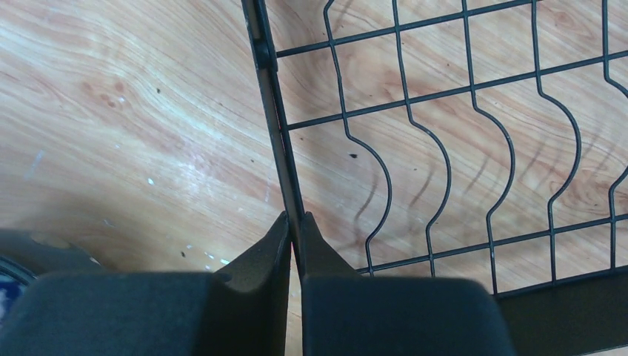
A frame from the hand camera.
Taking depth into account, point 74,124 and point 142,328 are 21cm apart.
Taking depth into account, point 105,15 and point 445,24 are 20cm apart.
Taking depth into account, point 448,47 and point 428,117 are 4cm apart.
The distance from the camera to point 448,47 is 19cm.
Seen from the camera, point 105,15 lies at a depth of 18cm.
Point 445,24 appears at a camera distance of 18cm.
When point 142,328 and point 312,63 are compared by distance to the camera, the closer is point 142,328.
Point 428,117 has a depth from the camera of 19cm.
